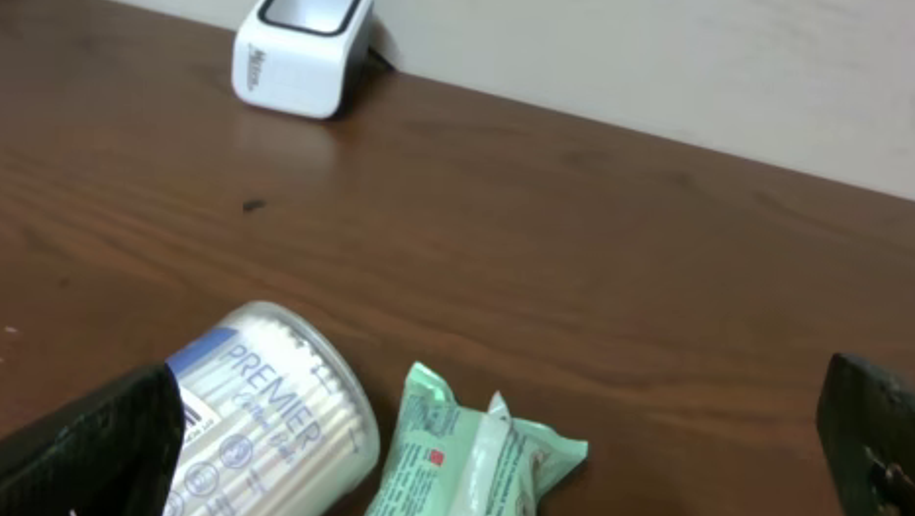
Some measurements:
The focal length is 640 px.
Would it be wrong to deny that the white cube scanner is to the right of the long green plastic packet at pixel column 475, row 465, from the camera's perspective?
no
If you extend the line from the white cube scanner through the long green plastic packet at pixel column 475, row 465 beyond the long green plastic packet at pixel column 475, row 465, does it keep heading left or right horizontally?
right
Trimming the image from the bottom edge upward, which of the white cube scanner or the long green plastic packet at pixel column 475, row 465 stays visible longer?
the white cube scanner
If someone wrongly assumed the long green plastic packet at pixel column 475, row 465 and the white cube scanner were equally far from the camera, would they underestimate or overestimate how big the white cube scanner is compared with the long green plastic packet at pixel column 475, row 465?
underestimate
